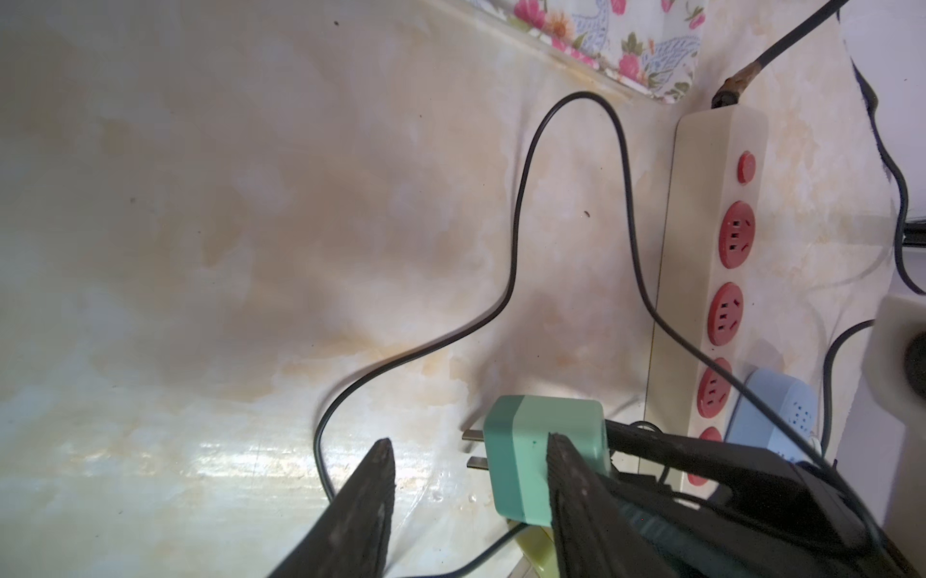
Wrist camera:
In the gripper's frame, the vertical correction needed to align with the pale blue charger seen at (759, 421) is 140 mm down.
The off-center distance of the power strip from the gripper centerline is 133 mm to the right.
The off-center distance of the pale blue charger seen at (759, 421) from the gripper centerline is 252 mm to the right.
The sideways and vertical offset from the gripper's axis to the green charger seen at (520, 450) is 21 mm to the right and 23 mm down.
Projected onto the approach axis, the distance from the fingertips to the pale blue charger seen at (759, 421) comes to 133 mm.
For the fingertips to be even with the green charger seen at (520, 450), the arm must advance 21 mm.
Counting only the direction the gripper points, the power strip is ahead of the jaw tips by 120 mm.
